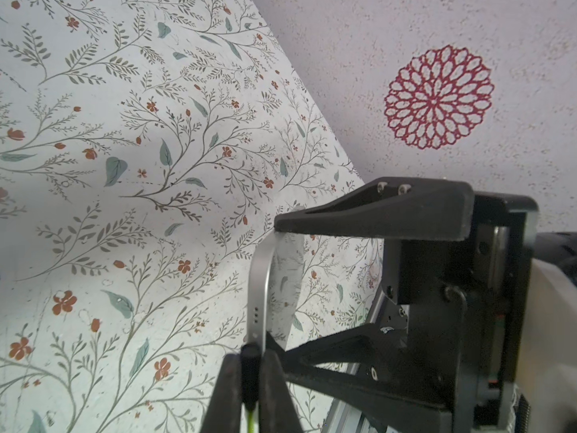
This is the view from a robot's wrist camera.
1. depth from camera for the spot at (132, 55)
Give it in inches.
11.7 in
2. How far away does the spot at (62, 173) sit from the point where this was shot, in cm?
21.3 cm
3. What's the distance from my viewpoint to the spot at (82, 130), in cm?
23.5 cm
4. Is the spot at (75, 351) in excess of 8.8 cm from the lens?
yes
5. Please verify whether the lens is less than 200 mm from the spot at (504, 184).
no
